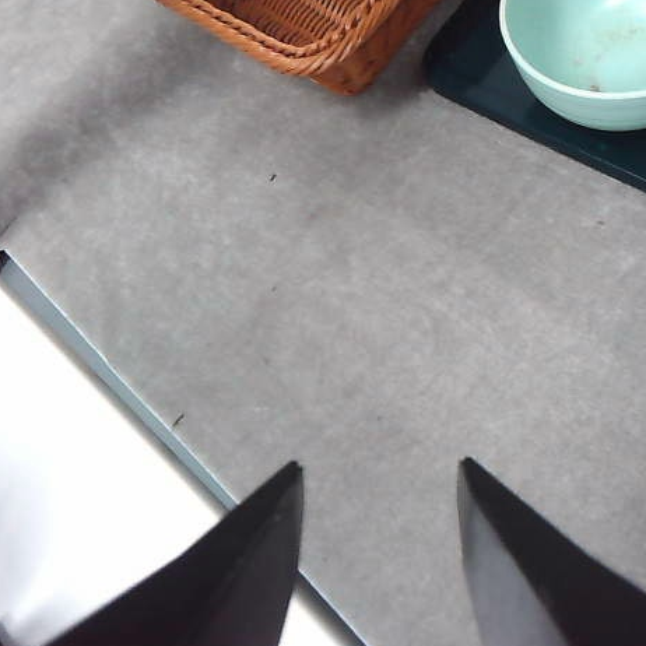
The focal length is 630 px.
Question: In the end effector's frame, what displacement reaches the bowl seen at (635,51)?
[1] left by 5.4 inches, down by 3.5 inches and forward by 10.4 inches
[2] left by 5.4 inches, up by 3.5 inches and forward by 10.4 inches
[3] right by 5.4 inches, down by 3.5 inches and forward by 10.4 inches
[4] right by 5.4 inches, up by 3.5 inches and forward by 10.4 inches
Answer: 4

